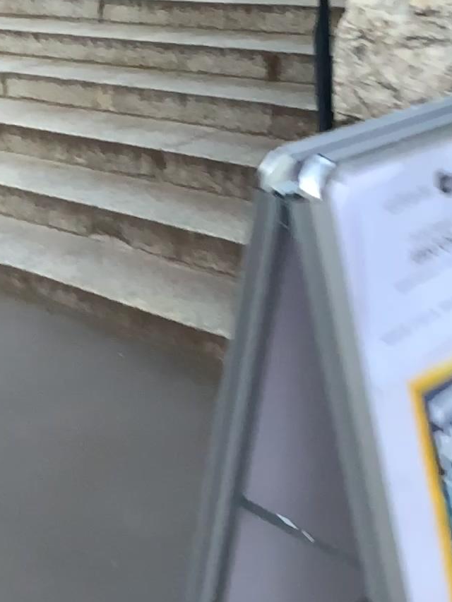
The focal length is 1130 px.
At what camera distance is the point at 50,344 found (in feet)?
11.5

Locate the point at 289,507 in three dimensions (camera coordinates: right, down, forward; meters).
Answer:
(0.07, 0.24, 1.35)

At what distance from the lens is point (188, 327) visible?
3421mm

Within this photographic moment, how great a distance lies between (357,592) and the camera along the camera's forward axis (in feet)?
5.52

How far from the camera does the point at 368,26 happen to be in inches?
100

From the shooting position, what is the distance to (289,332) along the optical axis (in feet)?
3.87

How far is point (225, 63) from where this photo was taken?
4596 millimetres

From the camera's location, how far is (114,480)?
2770 mm

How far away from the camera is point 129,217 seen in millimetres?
3970

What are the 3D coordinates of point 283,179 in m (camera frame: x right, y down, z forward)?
(0.06, -0.12, 1.12)

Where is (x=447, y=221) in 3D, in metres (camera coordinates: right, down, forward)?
(0.24, -0.08, 1.19)

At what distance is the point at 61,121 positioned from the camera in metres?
4.67
